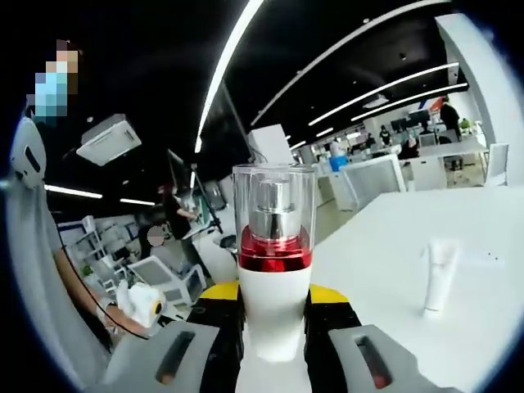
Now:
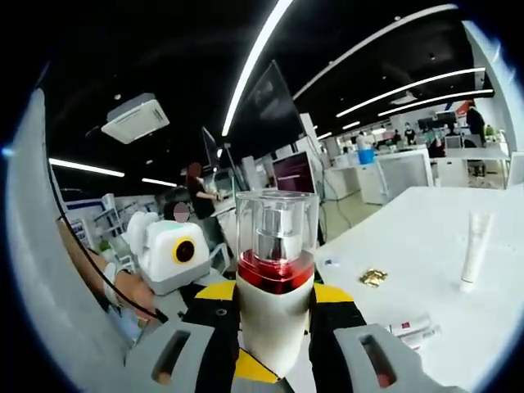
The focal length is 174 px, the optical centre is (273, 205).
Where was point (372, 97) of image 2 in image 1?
[344, 103]
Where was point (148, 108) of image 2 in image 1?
[120, 129]
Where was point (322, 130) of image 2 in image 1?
[296, 139]
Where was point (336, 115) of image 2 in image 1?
[309, 124]
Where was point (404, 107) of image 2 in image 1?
[377, 110]
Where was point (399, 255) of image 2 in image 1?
[360, 278]
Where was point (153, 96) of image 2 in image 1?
[124, 117]
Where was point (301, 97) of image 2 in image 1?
[271, 108]
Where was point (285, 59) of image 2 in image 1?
[253, 71]
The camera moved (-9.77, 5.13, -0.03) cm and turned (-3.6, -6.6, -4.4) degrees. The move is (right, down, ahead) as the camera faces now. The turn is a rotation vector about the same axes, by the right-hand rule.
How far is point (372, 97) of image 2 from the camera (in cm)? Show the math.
Same point in image 1: (344, 103)
Lens distortion: too large to triangulate
Estimated depth ≈ 365.9 cm
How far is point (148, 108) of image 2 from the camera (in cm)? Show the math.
Same point in image 1: (120, 129)
Lens distortion: too large to triangulate
Estimated depth ≈ 159.4 cm
